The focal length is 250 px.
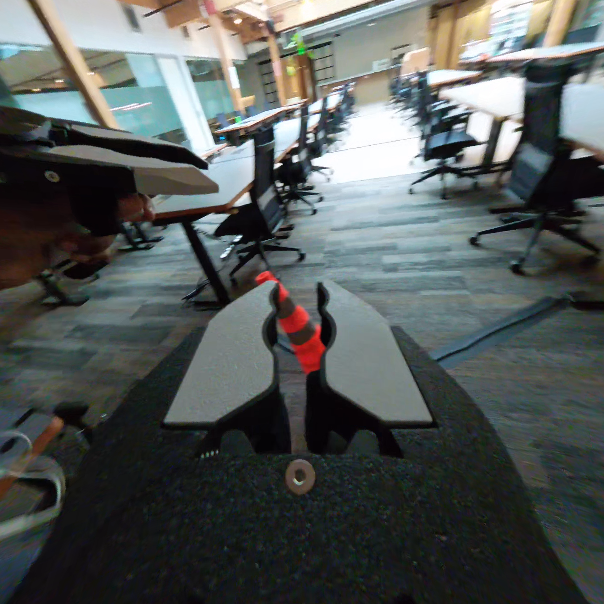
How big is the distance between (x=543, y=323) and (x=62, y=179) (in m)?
1.823

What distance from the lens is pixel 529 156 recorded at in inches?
58.89

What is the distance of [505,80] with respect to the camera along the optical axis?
300.1cm

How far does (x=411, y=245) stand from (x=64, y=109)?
6091 mm

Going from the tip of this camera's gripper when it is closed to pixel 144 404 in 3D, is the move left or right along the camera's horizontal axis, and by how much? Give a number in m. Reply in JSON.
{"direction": "left", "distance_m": 0.040}

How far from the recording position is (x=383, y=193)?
3046mm

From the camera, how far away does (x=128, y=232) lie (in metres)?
3.249

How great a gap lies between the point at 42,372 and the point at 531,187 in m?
3.376

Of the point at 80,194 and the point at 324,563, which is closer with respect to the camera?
the point at 324,563

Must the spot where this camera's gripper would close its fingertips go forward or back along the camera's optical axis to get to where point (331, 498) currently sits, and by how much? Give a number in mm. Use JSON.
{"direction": "back", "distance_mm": 97}

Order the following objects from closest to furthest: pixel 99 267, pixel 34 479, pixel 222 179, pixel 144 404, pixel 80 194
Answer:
pixel 144 404, pixel 80 194, pixel 99 267, pixel 34 479, pixel 222 179

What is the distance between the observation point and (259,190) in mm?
1714

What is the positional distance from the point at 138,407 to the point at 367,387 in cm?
6.1

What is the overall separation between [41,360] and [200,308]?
1224 millimetres

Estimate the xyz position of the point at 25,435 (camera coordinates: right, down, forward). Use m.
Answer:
(-0.643, 0.311, 0.591)

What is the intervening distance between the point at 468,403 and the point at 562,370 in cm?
155.1

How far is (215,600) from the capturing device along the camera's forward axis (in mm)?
36

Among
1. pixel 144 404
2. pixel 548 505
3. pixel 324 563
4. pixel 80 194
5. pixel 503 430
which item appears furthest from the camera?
pixel 503 430

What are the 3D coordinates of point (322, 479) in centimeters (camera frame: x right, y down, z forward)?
(0.4, 3.4, 4.9)

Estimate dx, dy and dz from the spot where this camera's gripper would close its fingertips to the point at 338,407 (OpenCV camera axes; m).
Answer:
(0.011, 0.039, -0.074)

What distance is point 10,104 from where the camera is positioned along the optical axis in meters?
3.815

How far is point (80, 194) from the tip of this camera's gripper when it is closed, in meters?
0.143

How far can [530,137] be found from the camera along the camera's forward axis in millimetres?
1479

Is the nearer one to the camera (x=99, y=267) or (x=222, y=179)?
(x=99, y=267)

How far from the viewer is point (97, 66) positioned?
4.495 metres

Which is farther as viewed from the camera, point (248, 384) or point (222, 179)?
point (222, 179)

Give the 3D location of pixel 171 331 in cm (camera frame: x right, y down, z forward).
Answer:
(-95.9, 21.7, 186.9)
